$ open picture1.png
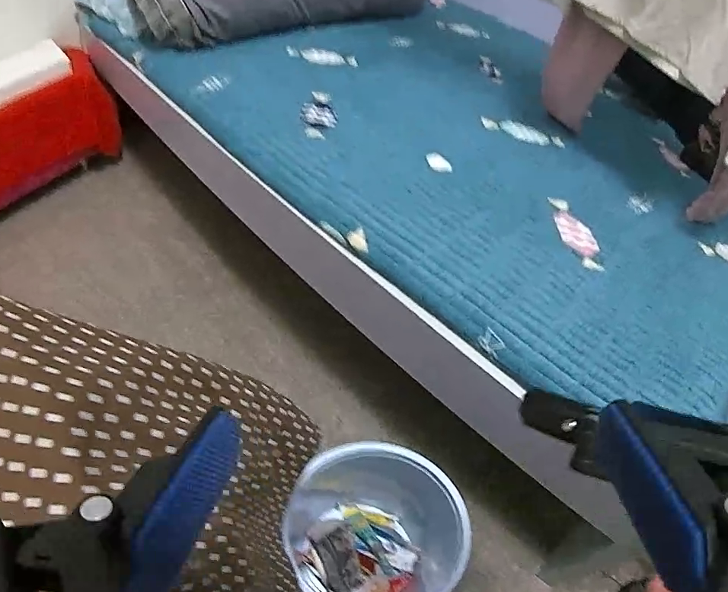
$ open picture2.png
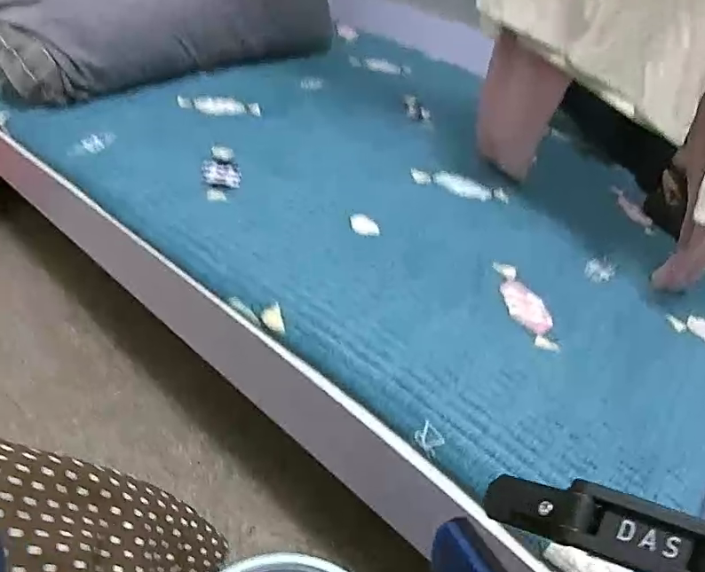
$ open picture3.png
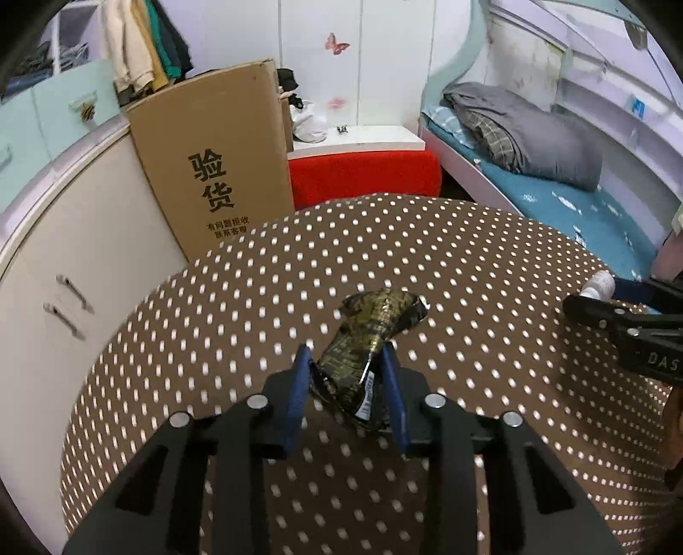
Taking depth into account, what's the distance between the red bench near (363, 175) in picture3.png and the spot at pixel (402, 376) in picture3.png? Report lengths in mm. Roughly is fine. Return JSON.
{"result_mm": 1204}
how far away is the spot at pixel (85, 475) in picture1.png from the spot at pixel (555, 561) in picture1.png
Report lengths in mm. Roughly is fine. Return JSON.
{"result_mm": 879}
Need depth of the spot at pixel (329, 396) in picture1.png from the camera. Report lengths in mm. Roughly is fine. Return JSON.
{"result_mm": 938}
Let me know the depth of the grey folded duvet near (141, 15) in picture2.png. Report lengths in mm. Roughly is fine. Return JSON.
{"result_mm": 1006}
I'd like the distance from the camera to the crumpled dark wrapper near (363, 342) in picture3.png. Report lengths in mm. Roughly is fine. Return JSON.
{"result_mm": 116}
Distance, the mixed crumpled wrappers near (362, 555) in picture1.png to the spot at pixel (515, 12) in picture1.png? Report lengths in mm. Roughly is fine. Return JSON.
{"result_mm": 1671}
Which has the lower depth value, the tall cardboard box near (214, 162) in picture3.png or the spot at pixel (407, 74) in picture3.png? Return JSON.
{"result": "tall cardboard box near (214, 162) in picture3.png"}
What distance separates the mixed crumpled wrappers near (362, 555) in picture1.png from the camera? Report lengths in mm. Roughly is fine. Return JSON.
{"result_mm": 680}
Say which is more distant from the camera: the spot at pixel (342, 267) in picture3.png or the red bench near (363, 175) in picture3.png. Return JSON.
{"result": "red bench near (363, 175) in picture3.png"}
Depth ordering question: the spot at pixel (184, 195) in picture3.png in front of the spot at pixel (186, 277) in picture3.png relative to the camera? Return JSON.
{"result": false}
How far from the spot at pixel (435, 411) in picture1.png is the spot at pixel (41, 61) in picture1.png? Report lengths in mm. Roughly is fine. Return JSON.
{"result_mm": 1424}
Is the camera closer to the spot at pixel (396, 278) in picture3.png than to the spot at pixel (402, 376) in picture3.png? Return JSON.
{"result": false}
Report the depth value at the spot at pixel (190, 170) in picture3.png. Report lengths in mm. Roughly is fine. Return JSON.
{"result_mm": 639}
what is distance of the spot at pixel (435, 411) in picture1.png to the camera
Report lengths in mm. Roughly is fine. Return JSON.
{"result_mm": 939}
